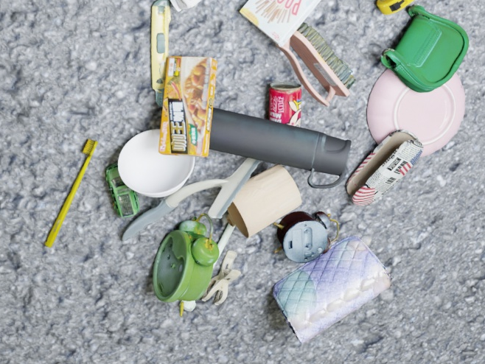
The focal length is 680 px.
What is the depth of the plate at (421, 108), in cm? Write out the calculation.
Edges: (366, 112), (464, 112)
True size ≈ 17.6 cm
Apparent size = 464 - 366 = 98 px
Distance = focal length × true size / apparent size = 680 × 17.6 / 98 = 122.1 cm
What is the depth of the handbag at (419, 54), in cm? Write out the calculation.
Edges: (449, 20), (410, 89)
True size ≈ 13.3 cm
Apparent size = √((449 - 410)² + (89 - 20)²) = 79 px
Distance = focal length × true size / apparent size = 680 × 13.3 / 79 = 114.5 cm
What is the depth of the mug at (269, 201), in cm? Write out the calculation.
Edges: (229, 221), (294, 180)
True size ≈ 12.8 cm
Apparent size = √((294 - 229)² + (221 - 180)²) = 77 px
Distance = focal length × true size / apparent size = 680 × 12.8 / 77 = 113.0 cm
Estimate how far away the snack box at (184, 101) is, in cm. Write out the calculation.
Edges: (192, 56), (183, 154)
True size ≈ 15.2 cm
Apparent size = √((192 - 183)² + (154 - 56)²) = 98 px
Distance = focal length × true size / apparent size = 680 × 15.2 / 98 = 105.5 cm
